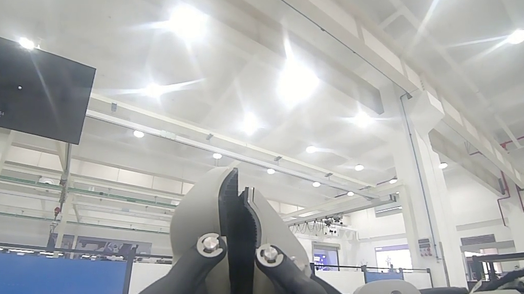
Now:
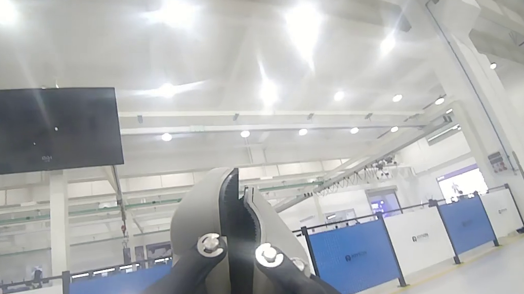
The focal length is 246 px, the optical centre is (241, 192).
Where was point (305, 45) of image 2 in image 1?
[292, 96]
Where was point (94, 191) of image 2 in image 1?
[39, 163]
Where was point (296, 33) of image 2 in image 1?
[287, 83]
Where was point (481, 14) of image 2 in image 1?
[444, 119]
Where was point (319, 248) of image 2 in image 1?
hidden
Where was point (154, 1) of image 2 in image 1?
[170, 7]
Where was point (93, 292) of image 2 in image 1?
out of view
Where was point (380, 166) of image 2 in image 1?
[328, 223]
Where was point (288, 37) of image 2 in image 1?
[279, 83]
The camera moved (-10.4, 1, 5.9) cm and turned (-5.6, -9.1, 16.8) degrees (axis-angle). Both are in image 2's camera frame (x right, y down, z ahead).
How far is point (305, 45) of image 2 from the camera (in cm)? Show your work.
Match in image 1: (292, 96)
Lens distortion: small
Corrected for the turn = (292, 96) rotated by (5.6, 9.1, -16.8) degrees = (300, 45)
Shift in x = 300 − 305 = -5 px, too small to triangulate
Depth ≈ 482.0 cm
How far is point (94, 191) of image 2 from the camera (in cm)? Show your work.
Match in image 1: (39, 163)
Lens distortion: too large to triangulate
Depth ≈ 668.2 cm
